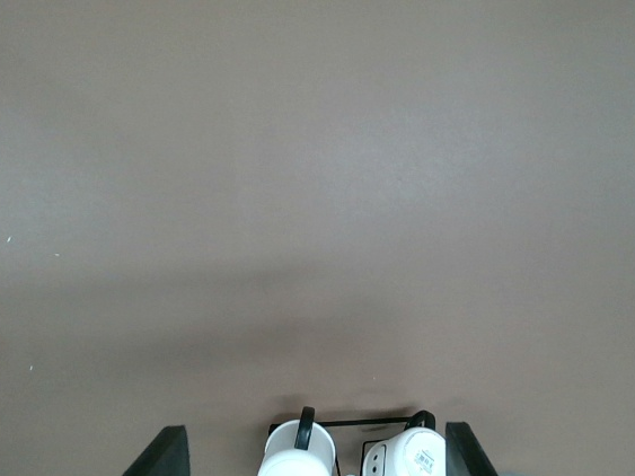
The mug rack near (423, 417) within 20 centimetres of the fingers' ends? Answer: no
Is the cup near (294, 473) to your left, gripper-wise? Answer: yes
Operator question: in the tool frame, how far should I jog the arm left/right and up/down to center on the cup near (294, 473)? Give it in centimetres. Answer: 4.5 centimetres to the left / 20.6 centimetres down
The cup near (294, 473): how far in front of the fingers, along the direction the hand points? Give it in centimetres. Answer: approximately 30.9 centimetres
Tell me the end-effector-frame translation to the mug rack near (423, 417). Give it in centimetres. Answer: 11.5 centimetres to the right / 17.9 centimetres down / 39.1 centimetres forward
